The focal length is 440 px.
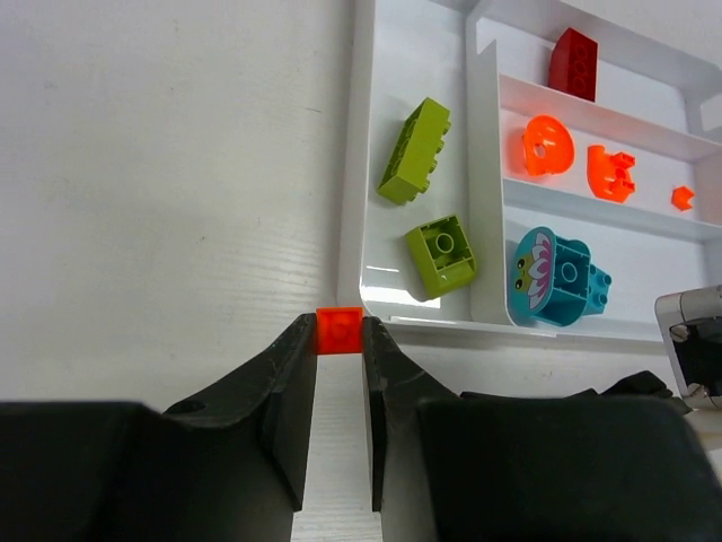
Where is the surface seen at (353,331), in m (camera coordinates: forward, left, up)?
(0.151, 0.003, -0.018)

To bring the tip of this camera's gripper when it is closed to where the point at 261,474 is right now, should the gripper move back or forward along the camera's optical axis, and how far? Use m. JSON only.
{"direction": "back", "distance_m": 0.088}

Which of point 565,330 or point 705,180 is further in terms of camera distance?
point 705,180

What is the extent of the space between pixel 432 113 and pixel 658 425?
279 mm

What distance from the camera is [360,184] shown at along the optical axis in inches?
10.04

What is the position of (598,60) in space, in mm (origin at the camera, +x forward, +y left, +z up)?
(400, -215, 198)

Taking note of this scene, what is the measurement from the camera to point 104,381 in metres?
0.224

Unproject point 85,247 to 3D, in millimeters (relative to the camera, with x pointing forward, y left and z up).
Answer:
(232, 147, 16)

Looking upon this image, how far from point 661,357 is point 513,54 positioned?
0.920 feet

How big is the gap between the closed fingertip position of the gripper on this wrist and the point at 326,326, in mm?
7

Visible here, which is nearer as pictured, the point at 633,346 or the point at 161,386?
the point at 161,386

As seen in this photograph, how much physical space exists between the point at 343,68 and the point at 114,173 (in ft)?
0.541

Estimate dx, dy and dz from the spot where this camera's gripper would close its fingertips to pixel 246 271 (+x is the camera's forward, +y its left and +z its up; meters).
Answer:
(0.110, 0.063, 0.020)

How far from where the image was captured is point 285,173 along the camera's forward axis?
27.8 cm

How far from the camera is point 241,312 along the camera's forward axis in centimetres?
25.4

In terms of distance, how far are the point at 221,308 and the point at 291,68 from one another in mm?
166

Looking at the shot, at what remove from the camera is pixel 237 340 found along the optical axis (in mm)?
250

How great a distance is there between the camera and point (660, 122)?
0.418m

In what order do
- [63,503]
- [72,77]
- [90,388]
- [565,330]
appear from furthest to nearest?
[565,330], [72,77], [90,388], [63,503]

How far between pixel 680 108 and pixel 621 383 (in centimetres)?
37.7

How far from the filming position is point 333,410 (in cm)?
26.2

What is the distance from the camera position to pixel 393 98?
0.314 m

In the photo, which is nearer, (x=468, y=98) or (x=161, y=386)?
(x=161, y=386)

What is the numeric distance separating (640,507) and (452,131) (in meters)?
0.326

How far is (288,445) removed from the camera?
0.276ft

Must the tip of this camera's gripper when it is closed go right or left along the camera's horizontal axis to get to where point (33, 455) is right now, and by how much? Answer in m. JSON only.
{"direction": "left", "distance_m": 0.017}

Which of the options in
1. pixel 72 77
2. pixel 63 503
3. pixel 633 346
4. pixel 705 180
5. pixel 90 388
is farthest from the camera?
pixel 705 180
